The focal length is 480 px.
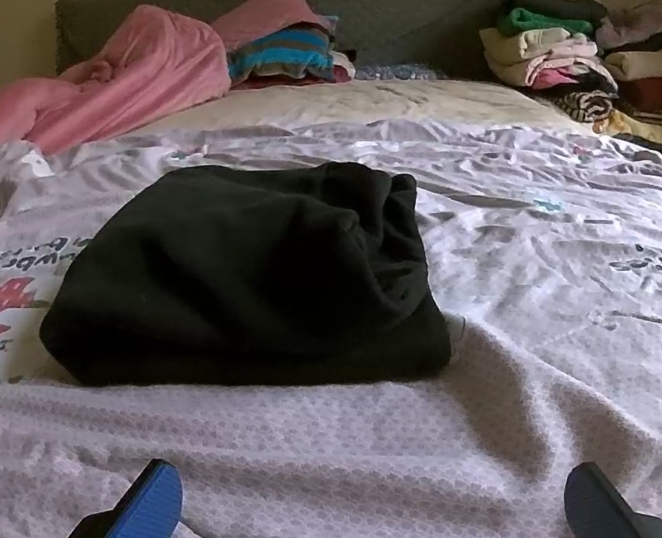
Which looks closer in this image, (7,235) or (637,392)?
(637,392)

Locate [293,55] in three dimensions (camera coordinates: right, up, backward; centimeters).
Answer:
(-15.0, 80.0, -164.7)

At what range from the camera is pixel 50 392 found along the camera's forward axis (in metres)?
0.212

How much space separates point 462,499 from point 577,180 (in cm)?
49.7

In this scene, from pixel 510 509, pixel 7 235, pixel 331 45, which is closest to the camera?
pixel 510 509

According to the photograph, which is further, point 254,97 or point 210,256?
point 254,97

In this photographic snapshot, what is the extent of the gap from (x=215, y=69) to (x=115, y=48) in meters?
0.356

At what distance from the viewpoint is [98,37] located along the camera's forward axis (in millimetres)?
1916

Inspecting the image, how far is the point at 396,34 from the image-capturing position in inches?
74.78

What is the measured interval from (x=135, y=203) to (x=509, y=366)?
25.4 centimetres

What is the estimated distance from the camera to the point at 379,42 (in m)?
1.912

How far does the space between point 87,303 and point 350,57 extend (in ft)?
6.513

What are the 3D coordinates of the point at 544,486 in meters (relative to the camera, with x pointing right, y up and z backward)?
(0.077, -0.078, -0.147)

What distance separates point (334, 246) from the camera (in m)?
0.210

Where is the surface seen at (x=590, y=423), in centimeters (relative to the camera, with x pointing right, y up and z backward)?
(10.4, -6.0, -16.2)

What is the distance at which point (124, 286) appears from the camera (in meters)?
0.220

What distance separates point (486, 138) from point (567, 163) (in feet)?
0.463

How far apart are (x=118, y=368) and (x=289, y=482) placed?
112 mm

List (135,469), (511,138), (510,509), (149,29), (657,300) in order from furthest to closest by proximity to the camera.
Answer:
1. (149,29)
2. (511,138)
3. (657,300)
4. (135,469)
5. (510,509)

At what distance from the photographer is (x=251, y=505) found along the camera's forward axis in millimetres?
155

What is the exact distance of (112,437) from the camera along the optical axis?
181 millimetres

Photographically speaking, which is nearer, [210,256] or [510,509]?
[510,509]

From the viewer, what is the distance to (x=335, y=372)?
0.706 feet
